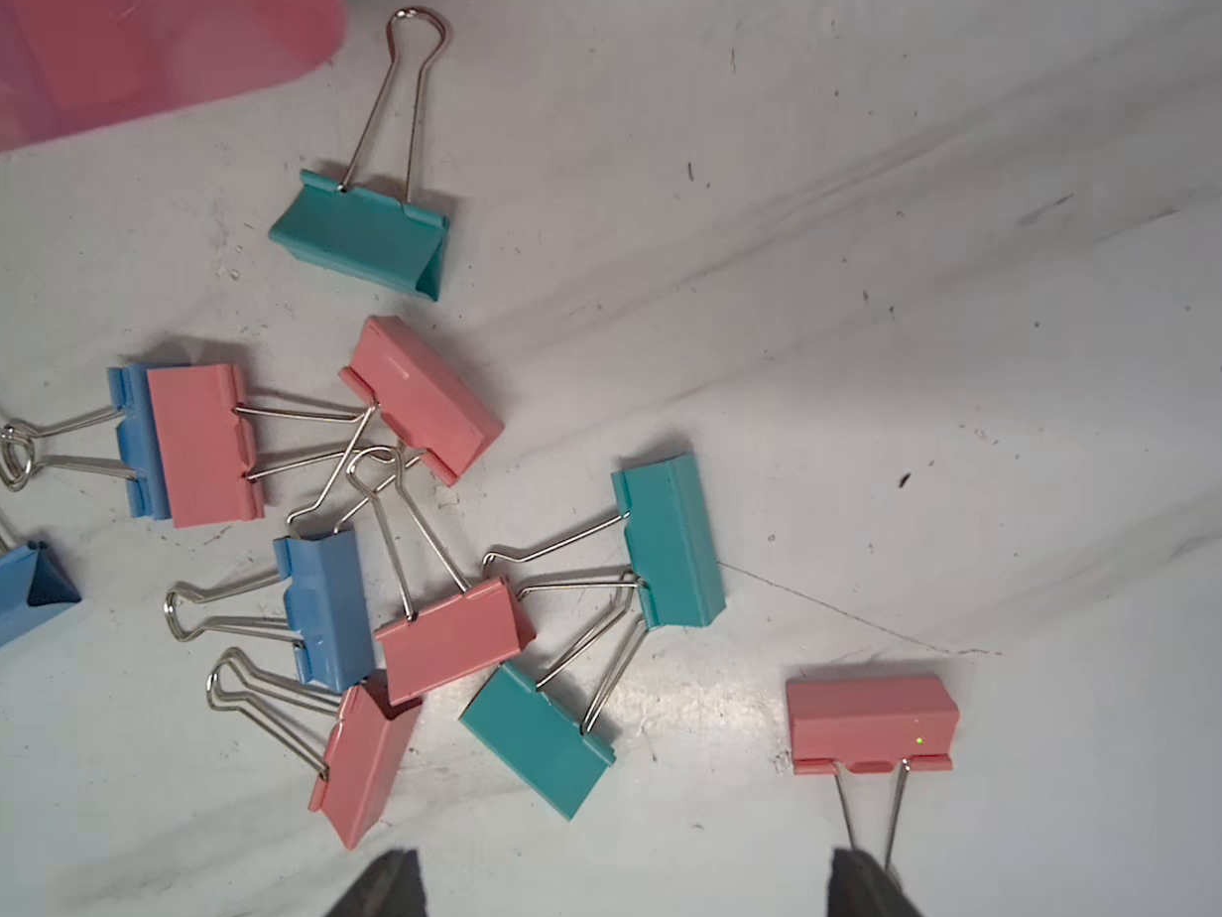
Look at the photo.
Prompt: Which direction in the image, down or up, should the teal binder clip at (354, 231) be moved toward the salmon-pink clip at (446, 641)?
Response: down

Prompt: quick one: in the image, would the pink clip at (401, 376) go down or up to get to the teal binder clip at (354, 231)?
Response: up

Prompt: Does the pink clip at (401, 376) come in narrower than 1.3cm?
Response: Nope

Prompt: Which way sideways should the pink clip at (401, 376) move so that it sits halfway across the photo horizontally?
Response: right

